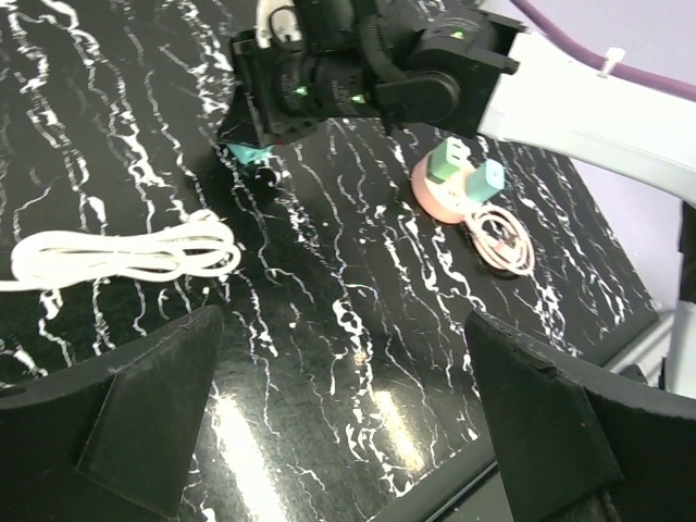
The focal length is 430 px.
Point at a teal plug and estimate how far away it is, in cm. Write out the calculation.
Pixel: (486, 182)
Edges: (468, 197), (502, 167)
Apparent size = √((502 − 468)² + (197 − 167)²) = 45 px
Actual size ≈ 5.8 cm
Depth = focal length × actual size ÷ apparent size = 430 × 5.8 ÷ 45 = 55.4 cm
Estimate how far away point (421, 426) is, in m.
0.450
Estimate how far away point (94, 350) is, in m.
0.343
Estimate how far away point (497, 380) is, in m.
0.120
